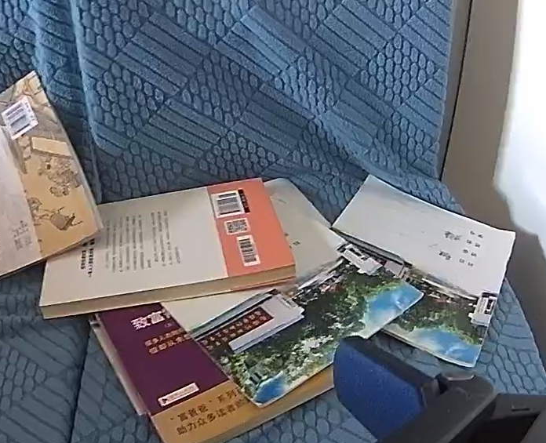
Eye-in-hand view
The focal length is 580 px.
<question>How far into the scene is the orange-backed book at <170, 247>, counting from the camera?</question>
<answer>48.2 cm.</answer>
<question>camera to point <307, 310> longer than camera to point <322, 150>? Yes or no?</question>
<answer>No.</answer>
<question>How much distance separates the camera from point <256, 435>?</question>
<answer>37.6 cm.</answer>
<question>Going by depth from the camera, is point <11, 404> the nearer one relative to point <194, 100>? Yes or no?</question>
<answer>Yes.</answer>
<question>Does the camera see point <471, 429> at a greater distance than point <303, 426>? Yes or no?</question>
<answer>No.</answer>
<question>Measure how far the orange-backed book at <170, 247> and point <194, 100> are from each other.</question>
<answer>13.5 cm.</answer>
